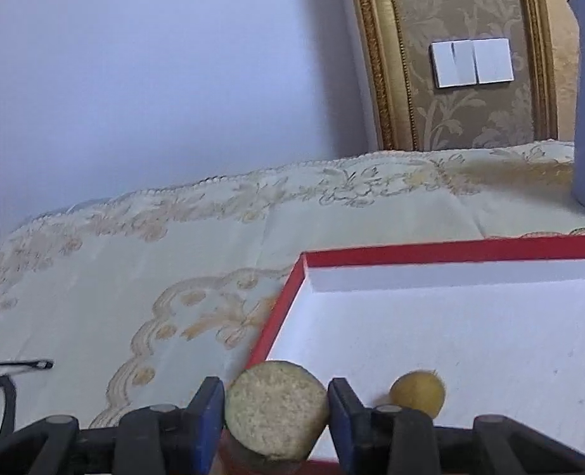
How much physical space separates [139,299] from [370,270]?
20.9 cm

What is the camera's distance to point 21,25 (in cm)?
81.5

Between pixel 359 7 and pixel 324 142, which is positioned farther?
pixel 324 142

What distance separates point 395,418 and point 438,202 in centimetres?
41.6

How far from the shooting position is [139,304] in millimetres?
403

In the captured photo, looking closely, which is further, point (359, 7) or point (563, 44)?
point (563, 44)

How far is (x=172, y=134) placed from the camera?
94.7cm

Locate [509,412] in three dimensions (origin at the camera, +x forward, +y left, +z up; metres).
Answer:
(0.219, -0.116, -0.090)

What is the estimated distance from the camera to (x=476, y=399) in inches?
9.15

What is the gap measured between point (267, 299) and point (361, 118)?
69.3 cm

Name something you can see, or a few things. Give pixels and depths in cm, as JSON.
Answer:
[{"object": "red box", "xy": [513, 247], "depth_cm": 31.4}, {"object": "cut chunk", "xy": [277, 408], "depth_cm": 12.8}]

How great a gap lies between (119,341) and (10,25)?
33.44 inches

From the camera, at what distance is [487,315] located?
0.294 meters

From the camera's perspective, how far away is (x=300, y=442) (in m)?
0.121

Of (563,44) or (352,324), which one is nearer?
(352,324)

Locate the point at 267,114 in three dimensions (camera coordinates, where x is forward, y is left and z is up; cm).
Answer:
(95.3, 5.1, 25.3)

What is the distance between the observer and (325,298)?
1.159 ft

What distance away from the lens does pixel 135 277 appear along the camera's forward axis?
455 mm
